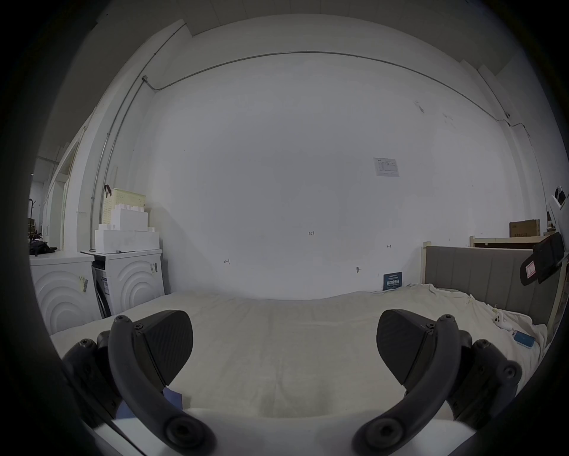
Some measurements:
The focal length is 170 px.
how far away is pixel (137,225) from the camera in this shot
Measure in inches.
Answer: 37.6in
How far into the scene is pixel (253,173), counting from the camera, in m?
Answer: 1.247m
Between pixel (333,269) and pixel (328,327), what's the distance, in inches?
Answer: 21.1in
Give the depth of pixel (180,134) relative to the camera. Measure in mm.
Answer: 1345mm
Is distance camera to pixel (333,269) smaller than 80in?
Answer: Yes
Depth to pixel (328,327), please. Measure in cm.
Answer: 66.8cm
